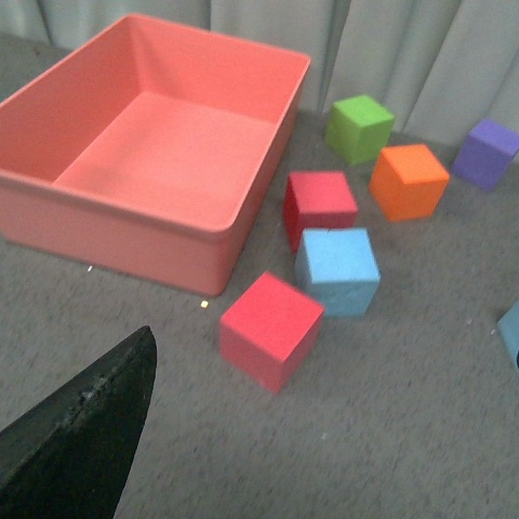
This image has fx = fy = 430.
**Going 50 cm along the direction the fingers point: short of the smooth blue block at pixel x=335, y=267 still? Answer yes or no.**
no

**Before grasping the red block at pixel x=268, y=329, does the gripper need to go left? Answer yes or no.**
yes

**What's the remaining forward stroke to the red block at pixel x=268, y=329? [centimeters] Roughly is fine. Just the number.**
17

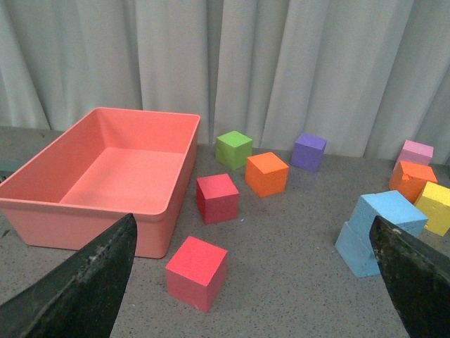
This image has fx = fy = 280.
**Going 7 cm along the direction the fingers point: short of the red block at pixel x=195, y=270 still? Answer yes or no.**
yes

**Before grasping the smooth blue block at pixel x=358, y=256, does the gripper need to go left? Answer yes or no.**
no

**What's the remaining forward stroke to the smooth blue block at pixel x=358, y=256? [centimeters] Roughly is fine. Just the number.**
21

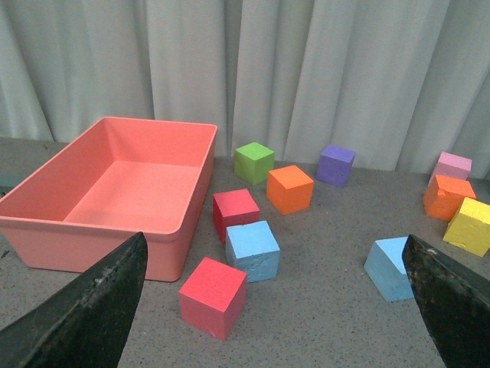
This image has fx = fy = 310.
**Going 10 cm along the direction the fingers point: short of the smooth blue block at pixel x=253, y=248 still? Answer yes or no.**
yes

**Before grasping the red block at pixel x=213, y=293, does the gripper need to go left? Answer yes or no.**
yes

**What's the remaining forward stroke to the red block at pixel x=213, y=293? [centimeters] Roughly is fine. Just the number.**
16

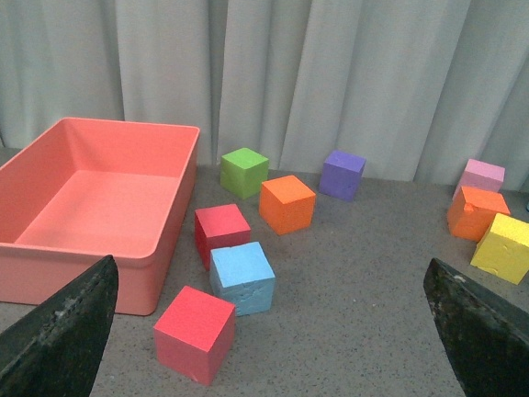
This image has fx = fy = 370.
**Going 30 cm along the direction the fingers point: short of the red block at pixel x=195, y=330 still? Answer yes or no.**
no

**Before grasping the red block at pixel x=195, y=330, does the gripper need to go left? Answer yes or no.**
yes

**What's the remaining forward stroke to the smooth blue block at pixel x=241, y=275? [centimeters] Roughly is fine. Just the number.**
23

